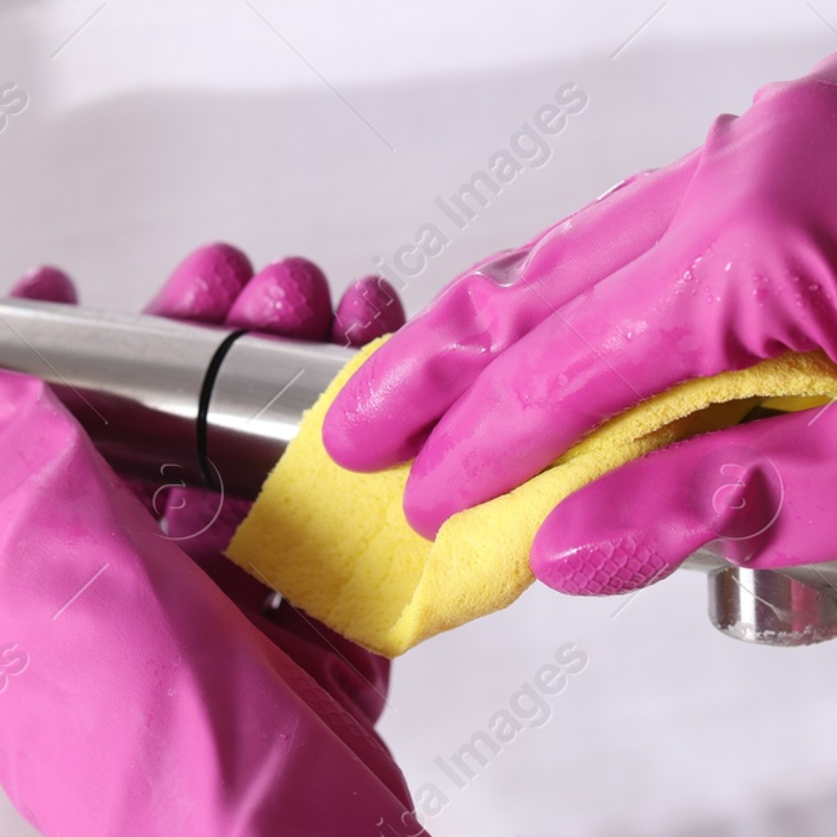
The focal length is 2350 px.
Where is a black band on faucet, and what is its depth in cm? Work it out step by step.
Position in the image: (205, 410)
Edges: (209, 486), (231, 333)
Apparent size = sqrt((231 - 209)^2 + (486 - 333)^2) = 155 px
Actual size: about 3.0 cm
Depth = focal length * actual size / apparent size = 2350 * 3.0 / 155 = 45.5 cm
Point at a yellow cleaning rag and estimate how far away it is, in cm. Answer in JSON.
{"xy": [490, 540], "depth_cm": 44.1}
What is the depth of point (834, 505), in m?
0.422
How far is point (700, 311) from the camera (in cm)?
41.7
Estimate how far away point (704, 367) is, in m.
0.423
